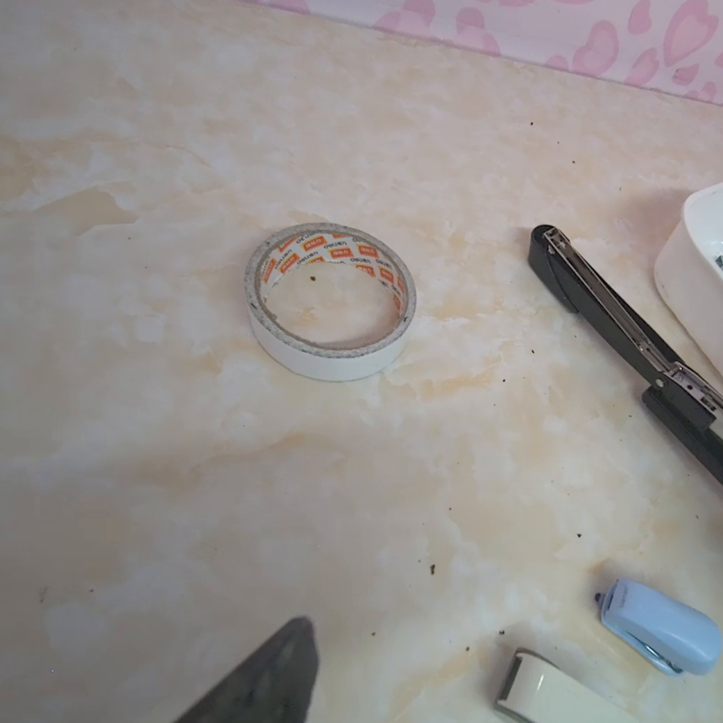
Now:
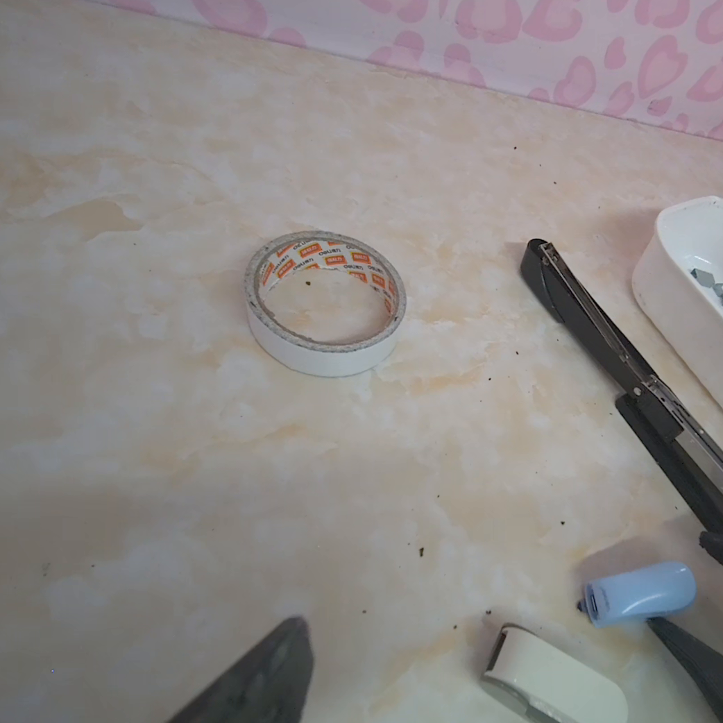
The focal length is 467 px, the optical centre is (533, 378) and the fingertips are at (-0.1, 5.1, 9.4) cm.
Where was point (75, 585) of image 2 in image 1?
[73, 611]
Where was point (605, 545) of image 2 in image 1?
[623, 558]
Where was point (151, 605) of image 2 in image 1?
[153, 630]
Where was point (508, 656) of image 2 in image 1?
[522, 684]
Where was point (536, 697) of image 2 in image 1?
out of view
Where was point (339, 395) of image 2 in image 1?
[346, 400]
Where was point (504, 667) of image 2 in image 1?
[517, 697]
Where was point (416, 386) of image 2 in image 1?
[427, 389]
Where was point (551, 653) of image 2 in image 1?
[565, 683]
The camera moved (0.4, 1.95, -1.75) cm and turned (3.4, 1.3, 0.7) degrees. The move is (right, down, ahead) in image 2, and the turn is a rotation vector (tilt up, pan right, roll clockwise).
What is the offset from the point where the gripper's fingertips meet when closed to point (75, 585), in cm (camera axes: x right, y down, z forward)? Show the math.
Match in image 1: (73, 611)
Lens distortion: small
Corrected for the turn = (73, 611) rotated by (-3.4, -1.3, -0.7) degrees = (39, 659)
Parallax in y = 659 − 585 = 74 px
Pixels from centre = 659 − 378 = 281 px
Depth = (focal length × move down − pixels from centre × move ahead) ÷ parallax = (467 × 1.95 − 281 × (-1.75)) ÷ 74 = (910.65 − (-491.75)) ÷ 74 = 1402.4 ÷ 74 = 19.0 cm
Right of the camera ≈ -18.7 cm
Down from the camera ≈ 7.9 cm
From the fingertips = (right, down, depth) − fingertips = (-18.7, 7.9, 19.0) − (-0.1, 5.1, 9.4) = (-18.6, 2.8, 9.6) cm
Between the fingers? no
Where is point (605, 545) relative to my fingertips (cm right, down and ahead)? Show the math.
Match in image 1: (623, 558)
Lens distortion: small
Corrected for the turn = (623, 558) rotated by (-3.4, -1.3, -0.7) degrees = (617, 589)
Parallax in y = 589 − 545 = 44 px
Pixels from centre = 589 − 378 = 211 px
Depth = (focal length × move down − pixels from centre × move ahead) ÷ parallax = (467 × 1.95 − 211 × (-1.75)) ÷ 44 = (910.65 − (-369.25)) ÷ 44 = 1279.9 ÷ 44 = 29.1 cm
Right of the camera ≈ 4.5 cm
Down from the camera ≈ 9.7 cm
From the fingertips = (right, down, depth) − fingertips = (4.5, 9.7, 29.1) − (-0.1, 5.1, 9.4) = (4.6, 4.6, 19.7) cm
Between the fingers? no
